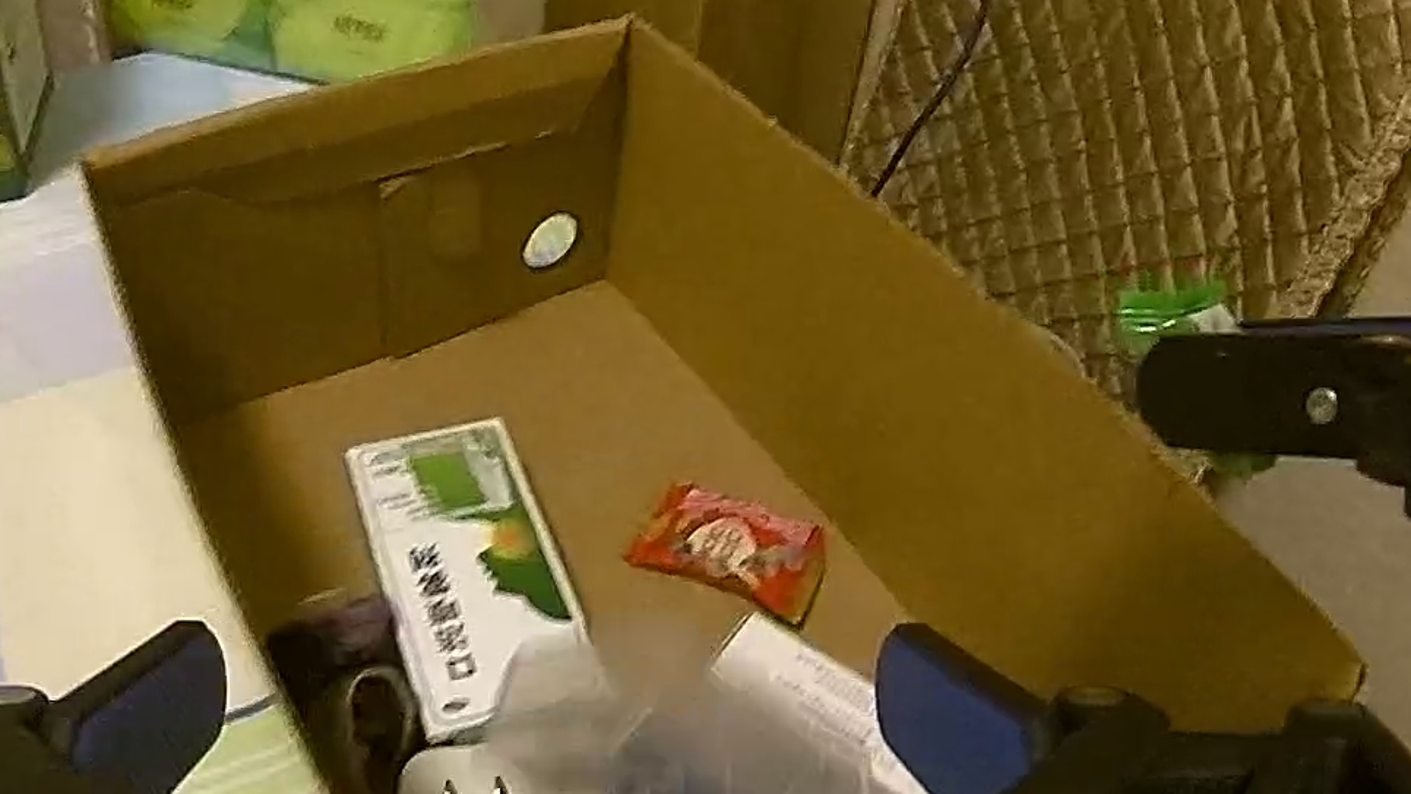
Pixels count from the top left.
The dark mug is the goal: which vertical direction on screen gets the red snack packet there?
Down
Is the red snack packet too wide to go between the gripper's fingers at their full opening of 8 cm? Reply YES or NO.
NO
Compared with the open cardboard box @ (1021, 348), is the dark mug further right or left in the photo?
Left
